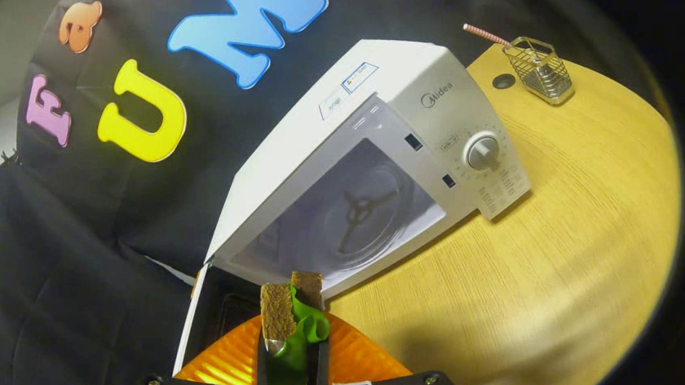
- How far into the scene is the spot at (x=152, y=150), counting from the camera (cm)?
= 64.6
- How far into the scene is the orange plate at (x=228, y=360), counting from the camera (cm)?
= 7.4
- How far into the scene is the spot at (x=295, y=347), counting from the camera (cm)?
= 9.0
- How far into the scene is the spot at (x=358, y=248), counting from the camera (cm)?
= 41.4
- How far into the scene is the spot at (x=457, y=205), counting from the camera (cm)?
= 28.9
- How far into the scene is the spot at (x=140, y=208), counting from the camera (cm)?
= 74.7
